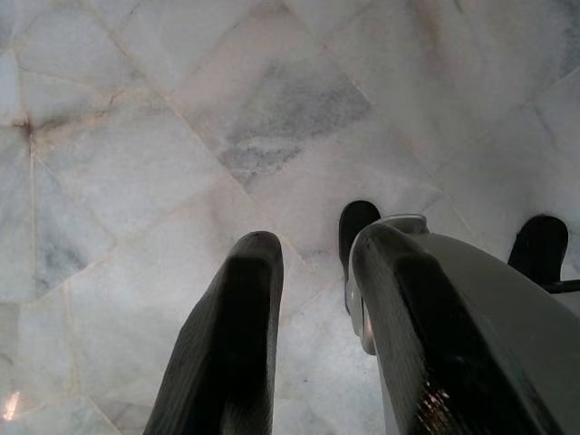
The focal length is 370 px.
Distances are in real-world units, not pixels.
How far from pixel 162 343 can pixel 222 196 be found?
0.295 metres

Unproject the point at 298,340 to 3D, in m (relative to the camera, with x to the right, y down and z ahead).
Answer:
(0.009, 0.217, 0.653)

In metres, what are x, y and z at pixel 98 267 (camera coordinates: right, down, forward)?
(-0.361, 0.093, 0.678)

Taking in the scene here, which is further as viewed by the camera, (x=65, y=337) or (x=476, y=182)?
(x=65, y=337)

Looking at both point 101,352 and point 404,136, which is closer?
point 404,136

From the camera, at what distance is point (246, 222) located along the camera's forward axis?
2.122 ft

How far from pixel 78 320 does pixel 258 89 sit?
0.541 m

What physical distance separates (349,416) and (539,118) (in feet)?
1.971

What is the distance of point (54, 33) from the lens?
654 millimetres

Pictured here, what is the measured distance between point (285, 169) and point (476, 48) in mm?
370

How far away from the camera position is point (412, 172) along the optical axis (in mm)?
618

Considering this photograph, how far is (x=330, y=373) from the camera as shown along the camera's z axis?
65.2 cm

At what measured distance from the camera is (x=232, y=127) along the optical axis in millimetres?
637

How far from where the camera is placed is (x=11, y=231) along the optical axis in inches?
27.07

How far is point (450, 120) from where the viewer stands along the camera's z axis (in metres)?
0.609

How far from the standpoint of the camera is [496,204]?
2.006ft

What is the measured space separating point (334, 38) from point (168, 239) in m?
0.451

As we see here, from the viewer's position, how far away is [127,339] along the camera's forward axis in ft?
2.246

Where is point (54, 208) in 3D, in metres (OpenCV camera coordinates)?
(-0.441, -0.016, 0.677)

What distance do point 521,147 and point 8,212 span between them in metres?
0.917
